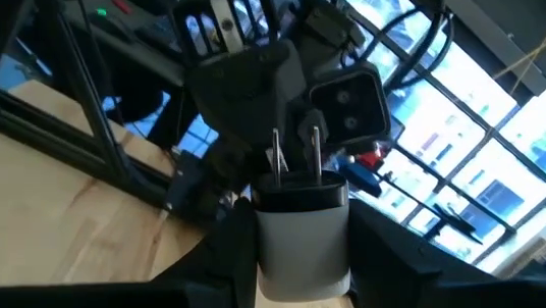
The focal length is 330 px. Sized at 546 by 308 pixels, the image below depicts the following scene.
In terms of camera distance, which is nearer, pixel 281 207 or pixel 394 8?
pixel 281 207

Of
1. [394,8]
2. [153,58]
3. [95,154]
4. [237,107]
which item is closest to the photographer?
[237,107]

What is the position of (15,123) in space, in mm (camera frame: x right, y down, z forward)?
(-372, -43, 473)

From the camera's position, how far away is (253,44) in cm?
19.2

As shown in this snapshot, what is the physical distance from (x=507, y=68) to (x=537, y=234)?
223.7 centimetres

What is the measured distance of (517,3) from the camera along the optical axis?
10.049 feet

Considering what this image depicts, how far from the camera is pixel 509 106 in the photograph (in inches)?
143.32

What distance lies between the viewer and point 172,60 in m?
1.037

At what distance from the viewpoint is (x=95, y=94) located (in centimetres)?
46.1

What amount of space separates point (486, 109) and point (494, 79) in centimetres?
37.5

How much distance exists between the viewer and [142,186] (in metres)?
0.527

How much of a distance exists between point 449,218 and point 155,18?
2656 millimetres

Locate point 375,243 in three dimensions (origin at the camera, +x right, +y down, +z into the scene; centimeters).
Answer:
(2.4, 2.1, 7.8)

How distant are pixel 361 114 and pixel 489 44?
12.468 feet

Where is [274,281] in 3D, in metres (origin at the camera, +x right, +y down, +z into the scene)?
(0.000, 0.037, 0.094)

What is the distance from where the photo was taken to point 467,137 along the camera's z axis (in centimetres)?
380.0

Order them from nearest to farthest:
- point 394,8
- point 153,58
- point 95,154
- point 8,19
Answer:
1. point 8,19
2. point 95,154
3. point 153,58
4. point 394,8

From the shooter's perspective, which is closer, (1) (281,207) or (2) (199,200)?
(1) (281,207)

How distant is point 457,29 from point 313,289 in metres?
3.822

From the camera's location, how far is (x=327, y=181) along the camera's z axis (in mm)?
97

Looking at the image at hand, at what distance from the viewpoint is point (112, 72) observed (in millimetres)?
902

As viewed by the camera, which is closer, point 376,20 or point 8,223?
point 8,223

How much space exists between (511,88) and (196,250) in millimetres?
4373
